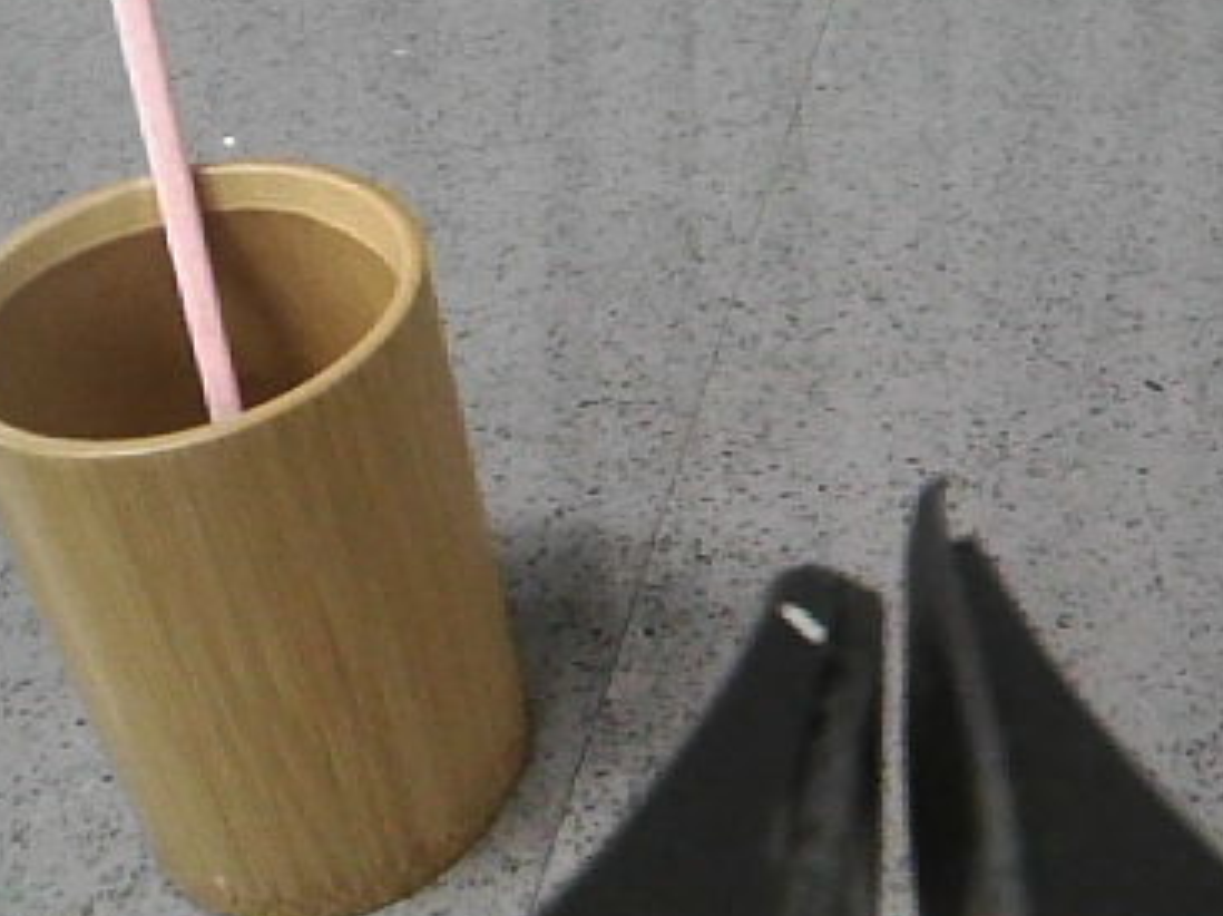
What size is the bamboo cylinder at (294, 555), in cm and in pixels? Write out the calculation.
Actual size ≈ 15.0 cm
Endpoints: (117, 184), (444, 868)
Size in pixels = sqrt((444 - 117)^2 + (868 - 184)^2) = 758 px
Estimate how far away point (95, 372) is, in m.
0.316
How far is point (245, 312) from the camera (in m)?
0.329
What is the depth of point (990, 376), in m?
0.456
